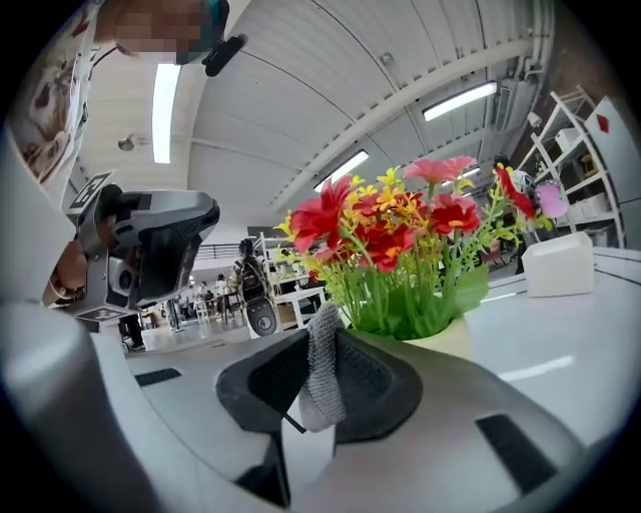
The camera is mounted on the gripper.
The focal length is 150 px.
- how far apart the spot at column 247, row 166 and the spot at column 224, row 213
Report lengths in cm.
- 173.2 cm
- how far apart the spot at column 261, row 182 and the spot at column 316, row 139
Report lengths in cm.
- 139.1 cm
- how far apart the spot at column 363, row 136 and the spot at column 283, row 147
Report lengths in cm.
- 134.1 cm
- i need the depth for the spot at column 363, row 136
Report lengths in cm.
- 215.0 cm
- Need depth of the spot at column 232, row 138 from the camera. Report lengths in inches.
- 63.1 in
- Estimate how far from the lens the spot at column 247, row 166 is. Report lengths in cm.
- 222.9 cm
